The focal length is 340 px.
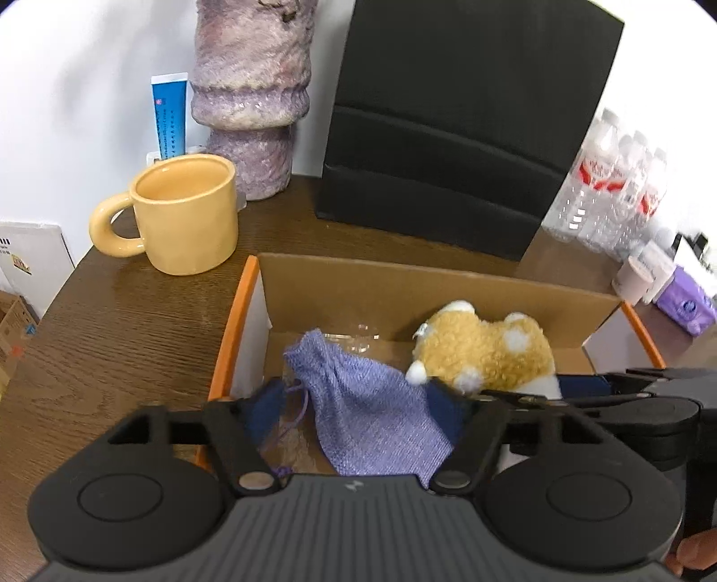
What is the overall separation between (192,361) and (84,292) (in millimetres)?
143

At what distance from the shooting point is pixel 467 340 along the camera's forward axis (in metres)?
0.20

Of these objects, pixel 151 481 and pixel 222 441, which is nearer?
pixel 151 481

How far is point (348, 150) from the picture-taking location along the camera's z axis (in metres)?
0.30

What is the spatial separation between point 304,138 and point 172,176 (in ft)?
0.66

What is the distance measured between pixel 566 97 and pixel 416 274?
24.4 cm

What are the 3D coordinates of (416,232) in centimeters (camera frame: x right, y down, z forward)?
(6.7, -7.7, 36.5)

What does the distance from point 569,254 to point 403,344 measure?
0.35 meters

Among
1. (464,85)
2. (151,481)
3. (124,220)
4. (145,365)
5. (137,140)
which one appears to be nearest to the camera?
(151,481)

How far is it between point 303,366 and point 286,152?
10.99 inches

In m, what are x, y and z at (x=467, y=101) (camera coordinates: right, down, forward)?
(0.103, -0.184, 0.258)

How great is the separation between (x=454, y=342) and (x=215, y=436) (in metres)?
0.16

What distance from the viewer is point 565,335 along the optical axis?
10.83 inches

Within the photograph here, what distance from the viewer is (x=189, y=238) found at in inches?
9.63

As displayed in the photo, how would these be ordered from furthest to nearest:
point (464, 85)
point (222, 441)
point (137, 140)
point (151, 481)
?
1. point (137, 140)
2. point (464, 85)
3. point (222, 441)
4. point (151, 481)

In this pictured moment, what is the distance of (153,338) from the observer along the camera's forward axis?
22.1cm

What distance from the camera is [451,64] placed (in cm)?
23.5

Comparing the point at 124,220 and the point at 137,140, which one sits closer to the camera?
the point at 124,220

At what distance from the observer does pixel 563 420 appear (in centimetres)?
8.2

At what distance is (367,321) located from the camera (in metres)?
0.24

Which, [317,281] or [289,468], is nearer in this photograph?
[289,468]

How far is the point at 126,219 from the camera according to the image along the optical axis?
307 mm

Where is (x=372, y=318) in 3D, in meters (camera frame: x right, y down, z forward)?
(0.012, 0.013, 0.240)
